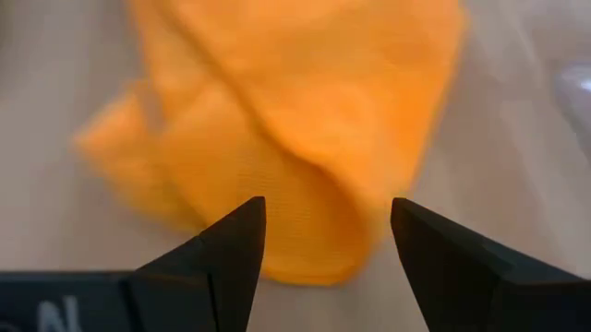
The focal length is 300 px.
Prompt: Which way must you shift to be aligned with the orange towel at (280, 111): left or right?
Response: left

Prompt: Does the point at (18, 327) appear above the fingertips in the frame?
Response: no

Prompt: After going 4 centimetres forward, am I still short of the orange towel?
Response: yes

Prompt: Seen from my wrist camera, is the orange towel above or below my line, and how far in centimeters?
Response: 2.9 centimetres up

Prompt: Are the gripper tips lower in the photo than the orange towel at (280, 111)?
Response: yes

